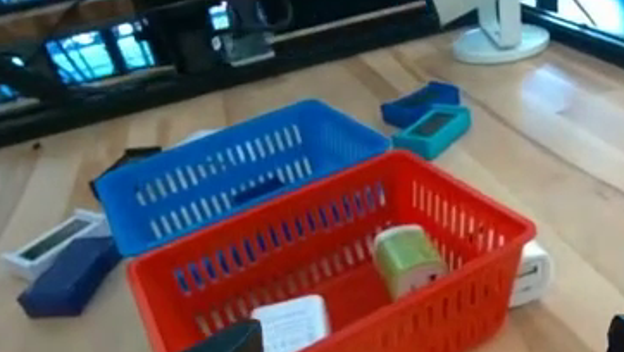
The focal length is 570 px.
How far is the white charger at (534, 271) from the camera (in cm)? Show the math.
Physical span ≈ 3.0 cm
Edges: (526, 303), (542, 246)
Apparent span = sqrt((542 - 526)^2 + (303 - 246)^2) = 59 px
Depth = focal length * physical span / apparent span = 570 * 3.0 / 59 = 29.0 cm
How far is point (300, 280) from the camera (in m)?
0.313
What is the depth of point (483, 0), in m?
0.557
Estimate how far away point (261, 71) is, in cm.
66.0
